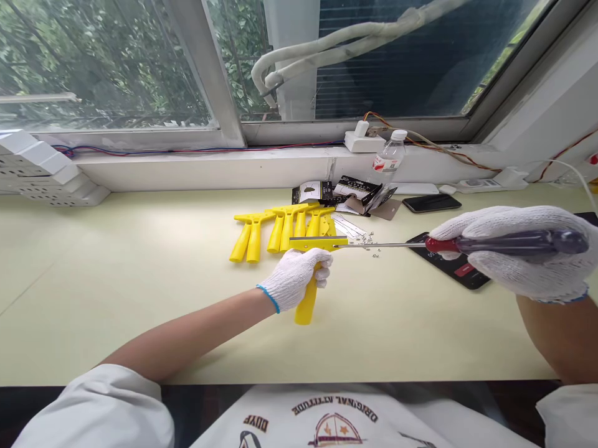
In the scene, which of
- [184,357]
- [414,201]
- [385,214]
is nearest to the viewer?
[184,357]

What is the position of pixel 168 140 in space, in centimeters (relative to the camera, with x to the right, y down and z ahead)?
(-37.4, -31.6, 57.0)

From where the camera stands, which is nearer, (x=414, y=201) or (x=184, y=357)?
(x=184, y=357)

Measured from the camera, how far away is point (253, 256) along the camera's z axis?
1.458 ft

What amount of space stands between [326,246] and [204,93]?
56.3 cm

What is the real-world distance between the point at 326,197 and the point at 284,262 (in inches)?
12.70

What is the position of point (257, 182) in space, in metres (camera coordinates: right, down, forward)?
(-0.127, -0.167, 0.605)

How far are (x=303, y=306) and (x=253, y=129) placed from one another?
0.614m

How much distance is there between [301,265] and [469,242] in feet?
0.623

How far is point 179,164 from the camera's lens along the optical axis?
0.551 metres

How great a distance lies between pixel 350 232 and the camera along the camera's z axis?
0.501 meters

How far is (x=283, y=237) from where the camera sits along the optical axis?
0.469 m

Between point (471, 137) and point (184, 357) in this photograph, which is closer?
point (184, 357)

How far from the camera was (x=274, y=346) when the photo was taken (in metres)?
0.328

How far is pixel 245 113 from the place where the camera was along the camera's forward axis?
1041mm

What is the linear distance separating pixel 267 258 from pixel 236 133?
17.93 inches

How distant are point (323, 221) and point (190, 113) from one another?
0.509m

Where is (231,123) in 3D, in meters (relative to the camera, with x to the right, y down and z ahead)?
(-0.180, -0.351, 0.527)

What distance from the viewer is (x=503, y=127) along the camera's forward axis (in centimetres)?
52.6

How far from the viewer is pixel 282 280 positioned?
271 mm

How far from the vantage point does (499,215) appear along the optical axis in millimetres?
144

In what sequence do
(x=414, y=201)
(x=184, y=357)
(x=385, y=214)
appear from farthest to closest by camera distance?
1. (x=414, y=201)
2. (x=385, y=214)
3. (x=184, y=357)
